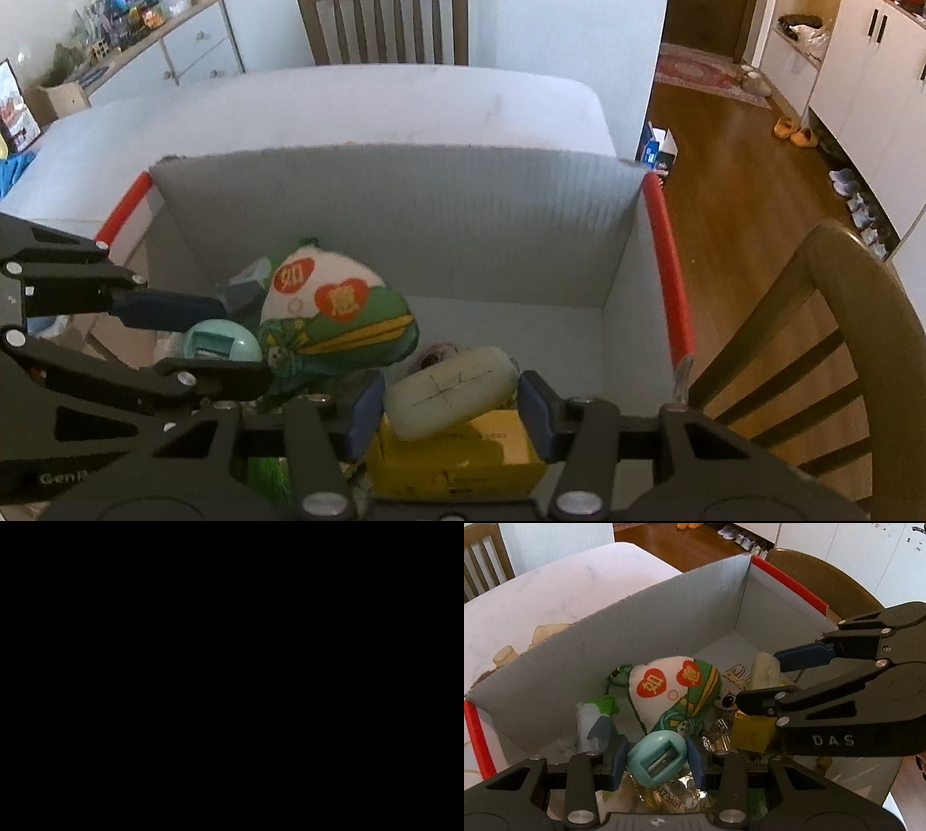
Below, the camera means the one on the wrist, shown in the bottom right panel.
Set the gripper width for the teal pencil sharpener at (x=657, y=757): how wide is it?
Options: 2.4 cm | 5.6 cm | 3.6 cm | 1.5 cm
3.6 cm
Report the point-to-point distance between the cardboard box at (x=626, y=629) and the green-and-white stuffed pouch at (x=677, y=691).
Options: 6.4 cm | 3.0 cm
6.4 cm
The green-and-white stuffed pouch at (x=677, y=691) is how far from the camera?
Options: 17.9 cm | 11.4 cm | 4.6 cm | 7.2 cm
17.9 cm
